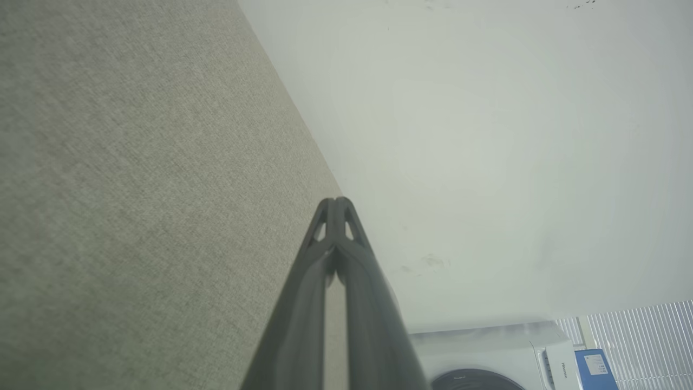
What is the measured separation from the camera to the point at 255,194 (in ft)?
0.805

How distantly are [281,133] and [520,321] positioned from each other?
51.12 inches

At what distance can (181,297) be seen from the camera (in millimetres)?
156

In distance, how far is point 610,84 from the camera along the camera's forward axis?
0.541 meters

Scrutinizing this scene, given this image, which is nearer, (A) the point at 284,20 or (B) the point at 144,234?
(B) the point at 144,234

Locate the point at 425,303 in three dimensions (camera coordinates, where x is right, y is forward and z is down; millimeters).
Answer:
(322, 1051, 481)

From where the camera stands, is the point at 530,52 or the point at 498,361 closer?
the point at 530,52

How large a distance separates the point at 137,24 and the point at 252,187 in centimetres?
14.4

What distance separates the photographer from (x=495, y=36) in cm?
50.7

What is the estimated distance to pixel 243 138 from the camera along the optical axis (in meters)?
0.254

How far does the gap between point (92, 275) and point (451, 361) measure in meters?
1.357

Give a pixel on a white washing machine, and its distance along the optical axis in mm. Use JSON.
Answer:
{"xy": [487, 352], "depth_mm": 1083}

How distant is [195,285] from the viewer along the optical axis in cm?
16.6

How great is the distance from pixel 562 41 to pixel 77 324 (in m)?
0.751

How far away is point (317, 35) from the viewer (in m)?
0.521

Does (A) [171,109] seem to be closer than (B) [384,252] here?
Yes

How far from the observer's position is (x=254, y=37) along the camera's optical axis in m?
0.350

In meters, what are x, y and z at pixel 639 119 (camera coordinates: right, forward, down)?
(0.680, 0.579, -0.144)
